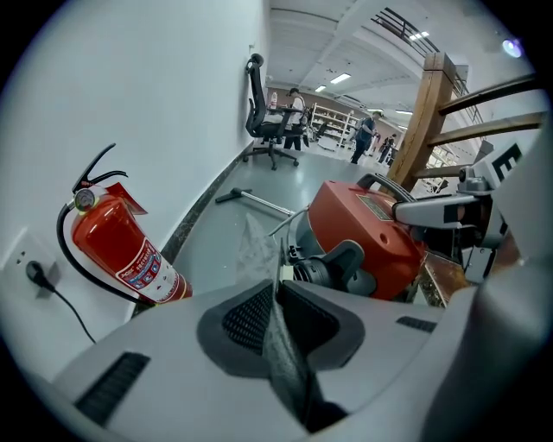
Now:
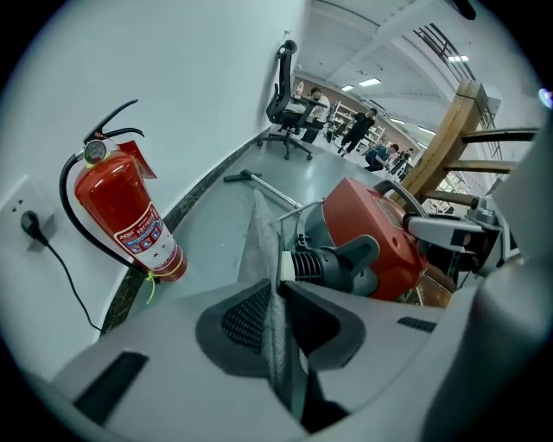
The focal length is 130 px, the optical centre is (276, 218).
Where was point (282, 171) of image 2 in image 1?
[272, 182]
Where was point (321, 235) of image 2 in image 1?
[311, 243]
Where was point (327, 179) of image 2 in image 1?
[317, 182]
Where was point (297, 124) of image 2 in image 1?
[277, 134]
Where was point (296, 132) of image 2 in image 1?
[278, 142]
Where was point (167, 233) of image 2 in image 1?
[166, 265]
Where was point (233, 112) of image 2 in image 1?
[213, 134]
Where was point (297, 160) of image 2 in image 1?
[284, 168]
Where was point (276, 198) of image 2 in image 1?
[269, 210]
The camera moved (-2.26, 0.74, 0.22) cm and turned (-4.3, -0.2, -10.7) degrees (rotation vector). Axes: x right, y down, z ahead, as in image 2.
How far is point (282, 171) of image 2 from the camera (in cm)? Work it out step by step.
Match in image 1: (272, 182)
Lens distortion: small
Corrected for the turn = (272, 182) rotated by (4.3, 0.2, 10.7) degrees = (280, 171)
Shift in x = 280 - 282 = -2 px, too small to triangulate
Depth by eye ≈ 112.2 cm
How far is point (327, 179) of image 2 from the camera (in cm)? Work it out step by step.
Match in image 1: (317, 182)
Lens distortion: small
Corrected for the turn = (317, 182) rotated by (4.3, 0.2, 10.7) degrees = (325, 180)
Shift in x = 325 - 327 = -2 px, too small to triangulate
Depth by eye ≈ 130.5 cm
